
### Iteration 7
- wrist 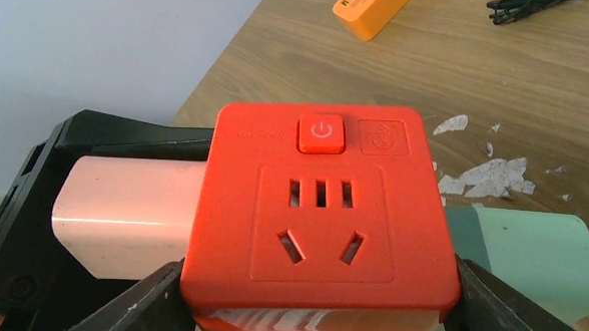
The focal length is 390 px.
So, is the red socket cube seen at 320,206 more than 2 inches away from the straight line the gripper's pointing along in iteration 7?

No.


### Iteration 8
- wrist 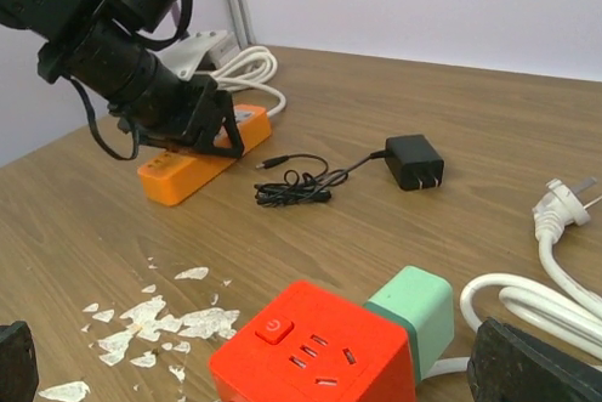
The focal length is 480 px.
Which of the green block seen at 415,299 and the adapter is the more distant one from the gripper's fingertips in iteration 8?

The adapter.

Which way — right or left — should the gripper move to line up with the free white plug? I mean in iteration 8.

Right.

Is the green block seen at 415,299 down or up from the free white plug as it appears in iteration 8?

Down.

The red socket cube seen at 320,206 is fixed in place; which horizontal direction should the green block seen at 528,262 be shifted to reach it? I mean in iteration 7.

Left.

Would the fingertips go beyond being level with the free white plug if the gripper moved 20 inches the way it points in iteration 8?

Yes.

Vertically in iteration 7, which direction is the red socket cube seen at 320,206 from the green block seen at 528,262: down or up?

Up.

